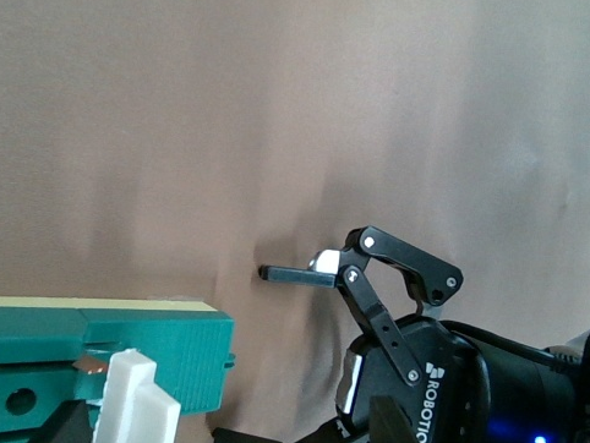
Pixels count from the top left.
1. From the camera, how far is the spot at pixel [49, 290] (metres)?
0.187 metres
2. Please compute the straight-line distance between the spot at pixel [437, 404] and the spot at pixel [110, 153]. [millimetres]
206 millimetres
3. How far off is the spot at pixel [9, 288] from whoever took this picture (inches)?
7.0 inches
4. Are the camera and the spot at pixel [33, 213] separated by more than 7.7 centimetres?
yep
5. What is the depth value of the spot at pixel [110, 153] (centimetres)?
19.7 centimetres
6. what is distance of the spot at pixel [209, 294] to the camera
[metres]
0.240 metres
